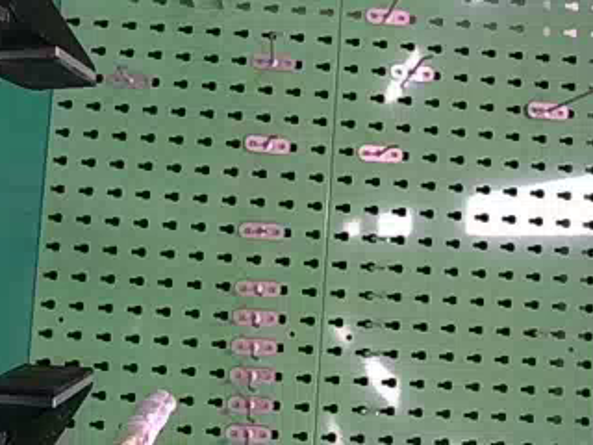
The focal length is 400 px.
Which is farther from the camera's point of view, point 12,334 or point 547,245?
point 547,245

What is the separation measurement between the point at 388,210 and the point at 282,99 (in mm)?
271

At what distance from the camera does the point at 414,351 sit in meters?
0.705

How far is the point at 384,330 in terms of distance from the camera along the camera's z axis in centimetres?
70.3

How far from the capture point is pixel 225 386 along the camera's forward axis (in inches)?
26.86

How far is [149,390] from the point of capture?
674 millimetres

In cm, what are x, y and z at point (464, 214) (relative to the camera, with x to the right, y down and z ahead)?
(29.8, -1.5, 72.1)

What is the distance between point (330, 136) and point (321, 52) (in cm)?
15.2

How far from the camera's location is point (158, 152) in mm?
691

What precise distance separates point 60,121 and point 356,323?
24.71 inches

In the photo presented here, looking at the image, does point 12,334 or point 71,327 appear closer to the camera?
point 12,334

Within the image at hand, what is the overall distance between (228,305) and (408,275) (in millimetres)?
319

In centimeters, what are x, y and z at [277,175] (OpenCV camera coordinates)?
(-3.5, -8.3, 70.3)

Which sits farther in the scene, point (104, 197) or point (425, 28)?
point (425, 28)

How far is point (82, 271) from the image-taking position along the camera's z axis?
2.205 ft

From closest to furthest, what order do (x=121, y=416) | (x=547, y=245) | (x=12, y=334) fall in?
(x=12, y=334), (x=121, y=416), (x=547, y=245)

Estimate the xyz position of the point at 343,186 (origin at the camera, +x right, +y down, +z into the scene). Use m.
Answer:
(0.083, -0.064, 0.708)

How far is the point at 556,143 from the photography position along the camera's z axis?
738 mm

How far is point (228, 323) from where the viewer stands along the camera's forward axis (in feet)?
2.253

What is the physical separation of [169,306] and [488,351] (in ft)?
1.853

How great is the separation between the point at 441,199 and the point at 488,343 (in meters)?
0.268

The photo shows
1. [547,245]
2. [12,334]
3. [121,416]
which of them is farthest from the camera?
[547,245]

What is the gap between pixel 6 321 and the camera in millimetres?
596
